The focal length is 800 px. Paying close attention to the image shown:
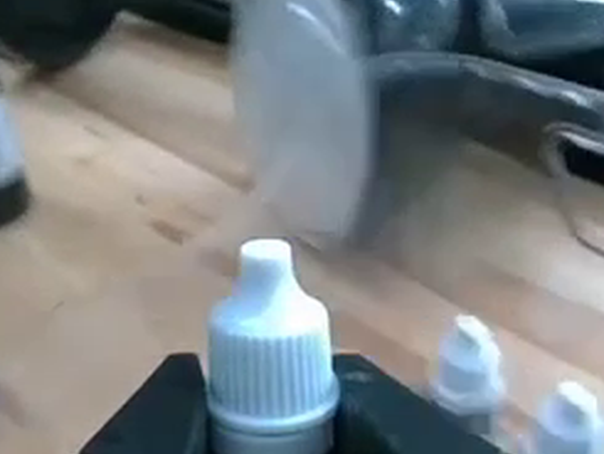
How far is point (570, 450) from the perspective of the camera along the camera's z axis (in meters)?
0.22

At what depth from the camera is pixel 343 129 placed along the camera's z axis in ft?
0.88

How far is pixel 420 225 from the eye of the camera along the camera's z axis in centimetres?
33.2

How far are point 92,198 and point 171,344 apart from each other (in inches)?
4.14

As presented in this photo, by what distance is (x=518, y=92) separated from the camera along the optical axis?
12.30 inches

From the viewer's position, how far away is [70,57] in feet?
1.52

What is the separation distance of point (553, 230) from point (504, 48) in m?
0.07

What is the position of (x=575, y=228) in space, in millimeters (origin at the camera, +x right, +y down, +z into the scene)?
(105, 1, 330)

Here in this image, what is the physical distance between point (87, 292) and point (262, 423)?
0.750 ft

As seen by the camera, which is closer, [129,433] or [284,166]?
[129,433]

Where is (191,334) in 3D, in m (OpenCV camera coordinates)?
(-0.041, 0.039, 0.290)

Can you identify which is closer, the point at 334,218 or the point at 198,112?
the point at 334,218

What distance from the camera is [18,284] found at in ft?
1.03

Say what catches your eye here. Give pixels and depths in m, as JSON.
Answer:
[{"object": "lamp", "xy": [319, 50], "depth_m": 0.276}]

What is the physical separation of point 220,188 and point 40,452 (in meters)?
0.15

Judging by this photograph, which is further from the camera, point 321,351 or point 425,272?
point 425,272

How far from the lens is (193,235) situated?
33.6cm

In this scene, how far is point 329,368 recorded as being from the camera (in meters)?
0.10
